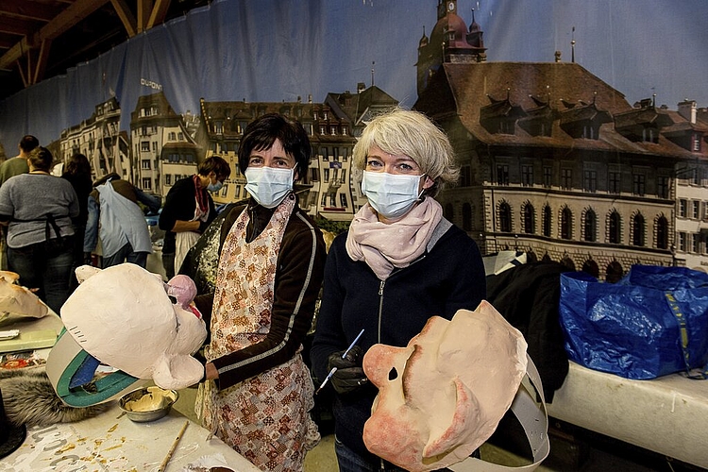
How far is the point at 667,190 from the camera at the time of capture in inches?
79.9

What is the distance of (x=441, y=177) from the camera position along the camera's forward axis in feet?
4.38

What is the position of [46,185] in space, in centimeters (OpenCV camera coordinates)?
(-217, -36, 360)

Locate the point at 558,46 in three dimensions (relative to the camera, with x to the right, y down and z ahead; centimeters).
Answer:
(88, -82, 220)

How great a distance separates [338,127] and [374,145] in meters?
2.00

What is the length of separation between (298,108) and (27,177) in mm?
1940

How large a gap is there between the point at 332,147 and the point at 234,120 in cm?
108

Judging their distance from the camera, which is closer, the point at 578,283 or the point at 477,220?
the point at 578,283

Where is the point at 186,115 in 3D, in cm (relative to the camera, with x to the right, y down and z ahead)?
(-146, -105, 442)

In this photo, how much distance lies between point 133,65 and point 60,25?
1.94 meters

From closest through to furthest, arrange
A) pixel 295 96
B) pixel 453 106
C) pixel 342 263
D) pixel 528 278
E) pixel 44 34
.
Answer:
1. pixel 342 263
2. pixel 528 278
3. pixel 453 106
4. pixel 295 96
5. pixel 44 34

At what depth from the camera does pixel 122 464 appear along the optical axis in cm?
127

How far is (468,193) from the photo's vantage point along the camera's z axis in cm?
266

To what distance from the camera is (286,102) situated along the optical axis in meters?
3.54

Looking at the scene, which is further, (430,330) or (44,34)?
(44,34)

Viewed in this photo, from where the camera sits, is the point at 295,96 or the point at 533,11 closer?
the point at 533,11

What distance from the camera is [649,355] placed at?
5.84ft

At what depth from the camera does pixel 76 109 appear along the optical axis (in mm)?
6691

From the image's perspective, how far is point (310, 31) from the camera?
3.31 meters

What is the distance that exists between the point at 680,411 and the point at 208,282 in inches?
87.0

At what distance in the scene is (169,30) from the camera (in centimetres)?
455

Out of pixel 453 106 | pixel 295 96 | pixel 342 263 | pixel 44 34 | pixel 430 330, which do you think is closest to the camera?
pixel 430 330

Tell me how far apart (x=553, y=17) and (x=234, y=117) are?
252cm
